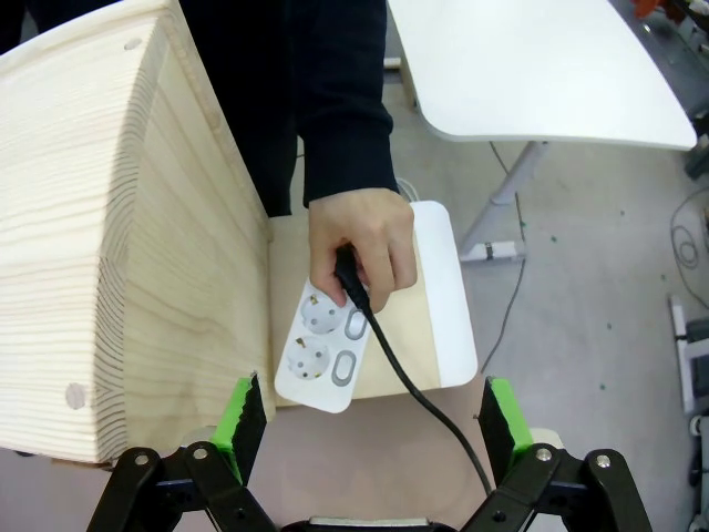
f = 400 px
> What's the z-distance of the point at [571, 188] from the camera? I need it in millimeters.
The range from the camera to the point at [571, 188] is 1525 mm.
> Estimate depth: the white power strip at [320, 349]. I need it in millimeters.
In camera coordinates, the white power strip at [320, 349] has a depth of 346 mm.
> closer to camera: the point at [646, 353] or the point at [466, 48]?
Of the point at [646, 353] and the point at [466, 48], the camera is closer to the point at [466, 48].
